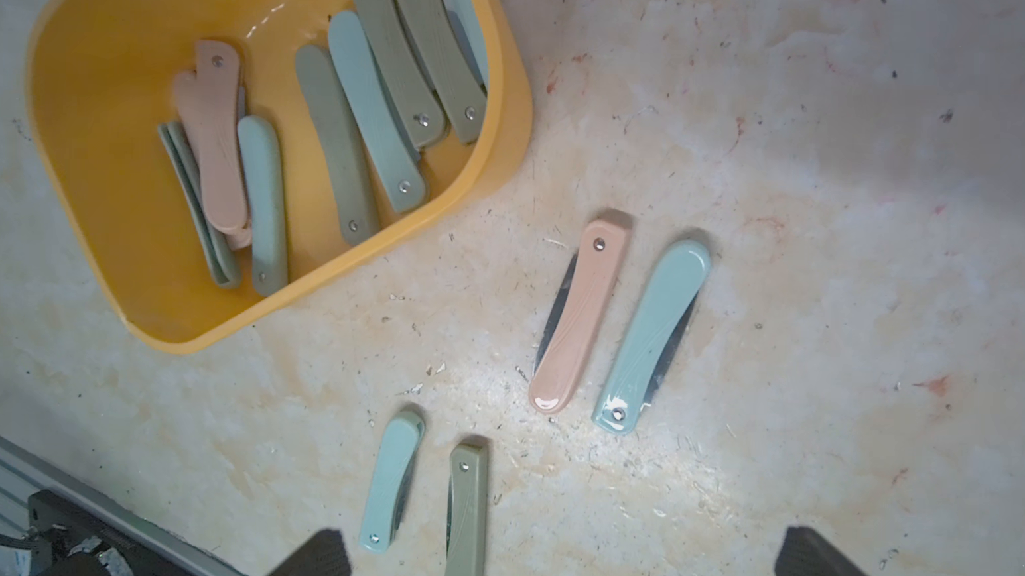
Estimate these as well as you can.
**Question:** If you measured the light teal knife near <649, 346> with a tape, what would you get along its longest side?
1. 20 cm
2. 41 cm
3. 10 cm
4. 5 cm
**Answer:** 3.

**Question:** The light teal knife near <649, 346> — depth?
1. 21 cm
2. 6 cm
3. 11 cm
4. 42 cm
**Answer:** 1.

**Question:** Compared to 1 cm, is the light teal knife near <649, 346> wider?
1. Yes
2. No
**Answer:** 1.

